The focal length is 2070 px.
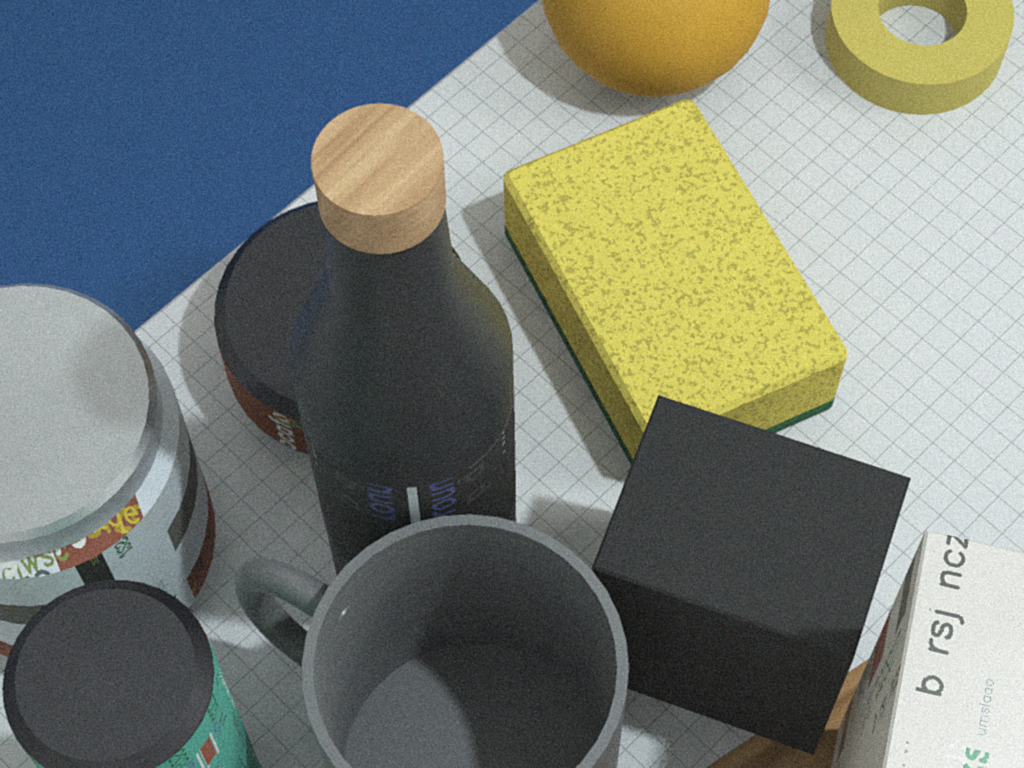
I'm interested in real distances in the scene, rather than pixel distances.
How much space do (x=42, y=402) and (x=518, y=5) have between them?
3.746ft

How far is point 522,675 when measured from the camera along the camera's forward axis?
65.0cm

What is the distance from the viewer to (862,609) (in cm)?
56.7

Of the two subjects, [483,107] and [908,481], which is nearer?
[908,481]

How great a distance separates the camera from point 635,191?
0.690m

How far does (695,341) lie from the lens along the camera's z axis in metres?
0.665

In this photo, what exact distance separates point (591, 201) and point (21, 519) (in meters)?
0.224

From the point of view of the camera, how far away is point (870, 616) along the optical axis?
2.175ft

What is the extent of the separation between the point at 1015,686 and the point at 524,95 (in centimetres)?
34.2

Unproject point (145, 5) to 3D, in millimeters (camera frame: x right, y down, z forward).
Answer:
(-297, -306, 1677)

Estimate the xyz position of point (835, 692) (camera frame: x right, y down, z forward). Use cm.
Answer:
(9.2, 8.8, 58.8)

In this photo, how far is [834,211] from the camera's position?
731mm

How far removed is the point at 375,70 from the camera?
164.6 centimetres

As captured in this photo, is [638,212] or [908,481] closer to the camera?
[908,481]

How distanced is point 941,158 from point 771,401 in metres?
0.134

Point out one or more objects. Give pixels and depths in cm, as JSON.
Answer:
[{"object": "bottle", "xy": [398, 344], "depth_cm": 51.3}]

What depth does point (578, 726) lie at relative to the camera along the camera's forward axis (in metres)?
0.643

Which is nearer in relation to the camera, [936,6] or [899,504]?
[899,504]
